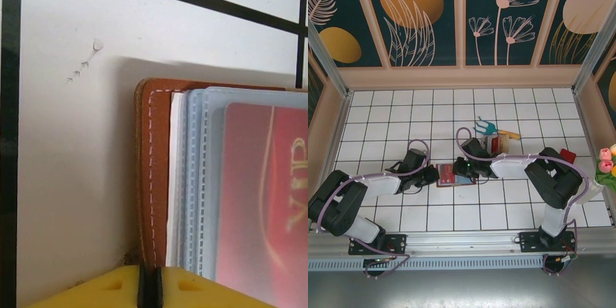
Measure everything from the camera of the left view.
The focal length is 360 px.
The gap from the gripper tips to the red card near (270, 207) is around 42 millimeters.
